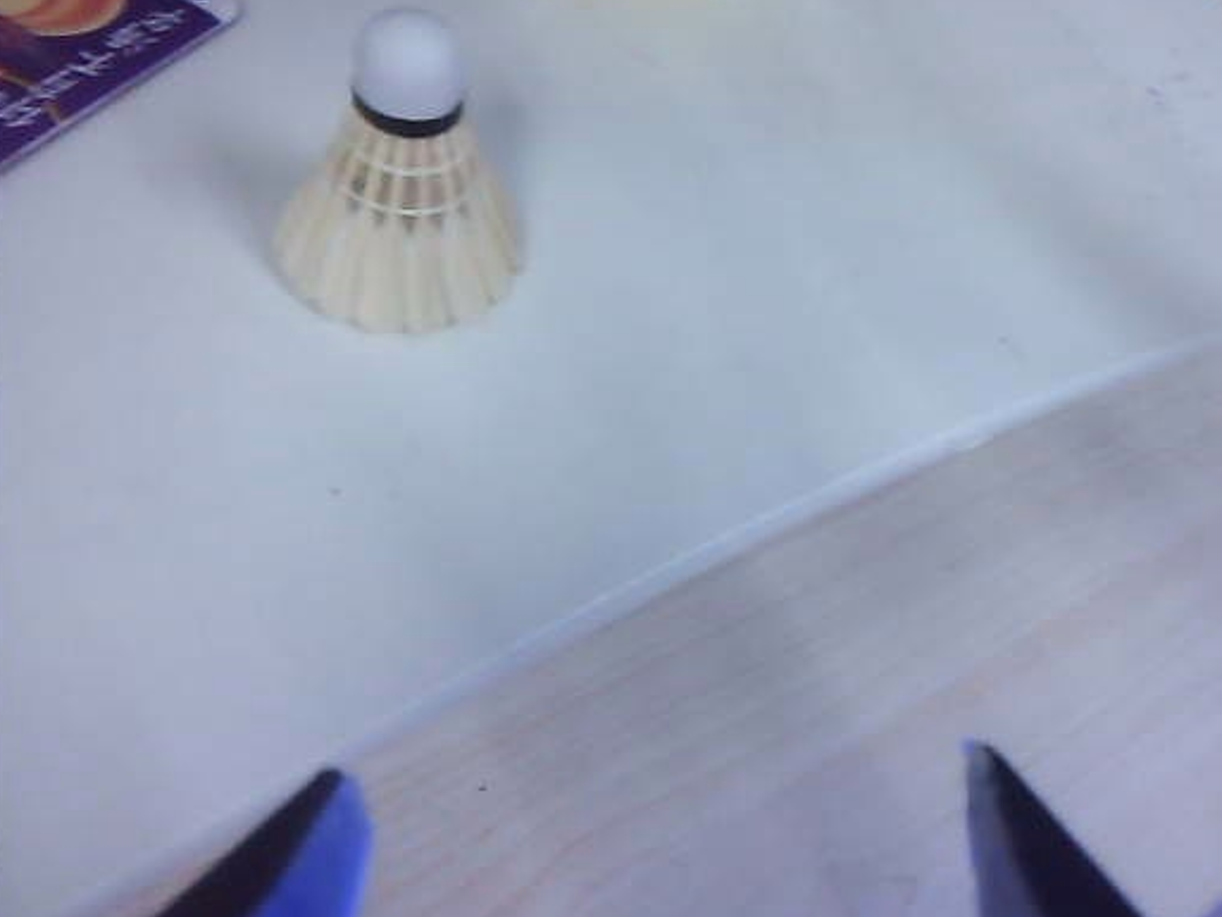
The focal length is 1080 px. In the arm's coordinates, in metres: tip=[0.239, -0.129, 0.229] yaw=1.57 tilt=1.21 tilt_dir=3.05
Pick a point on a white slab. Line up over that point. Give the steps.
White slab: at (853, 220)
Spot straight below the gripper: below the picture
Offset right in the picture ≈ 0.076 m
Offset up in the picture ≈ 0.247 m
Picture right, in the arm's axes = (cos(yaw), sin(yaw)) = (cos(1.57), sin(1.57)) = (0.001, 1.000)
Picture up, in the arm's axes = (-sin(yaw), cos(yaw)) = (-1.000, 0.001)
Move = offset right × picture right + offset up × picture up = 0.076 × (0.001, 1.000) + 0.247 × (-1.000, 0.001) = (-0.247, 0.076) m
Goal = tip + move = (0.239, -0.129) + (-0.247, 0.076) = (-0.008, -0.053) m
Length of the move = √((-0.247)² + 0.076²) = 0.258 m
Lined up before moving (within 0.02 m)? 0.258 ≥ 0.02, so no
